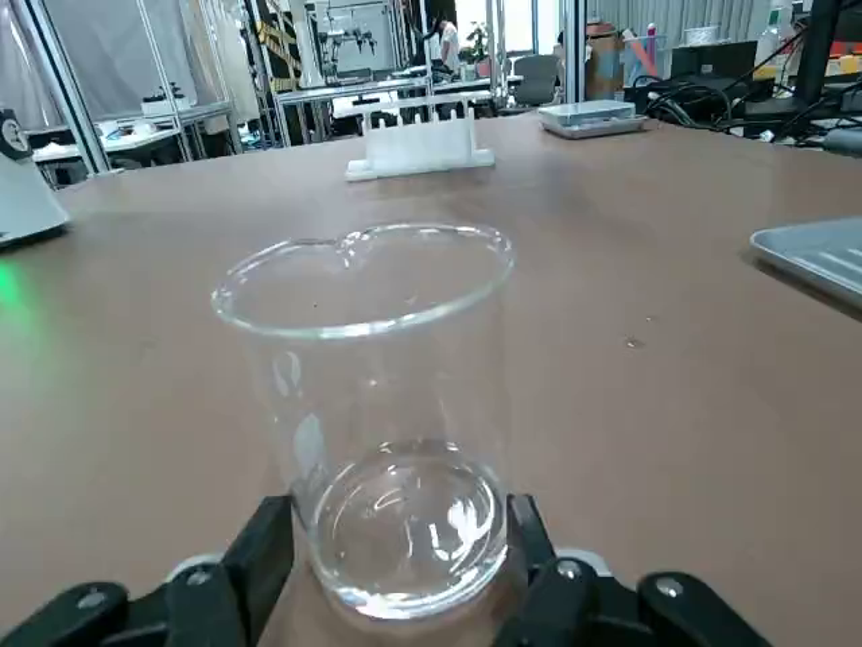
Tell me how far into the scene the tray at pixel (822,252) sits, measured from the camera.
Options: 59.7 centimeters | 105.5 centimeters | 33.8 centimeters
33.8 centimeters
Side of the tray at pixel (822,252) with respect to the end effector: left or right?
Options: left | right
right
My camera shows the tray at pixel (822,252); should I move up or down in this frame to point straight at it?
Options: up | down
up
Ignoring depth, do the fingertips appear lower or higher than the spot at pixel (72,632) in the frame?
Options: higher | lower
higher
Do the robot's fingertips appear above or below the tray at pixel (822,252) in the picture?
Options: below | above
below
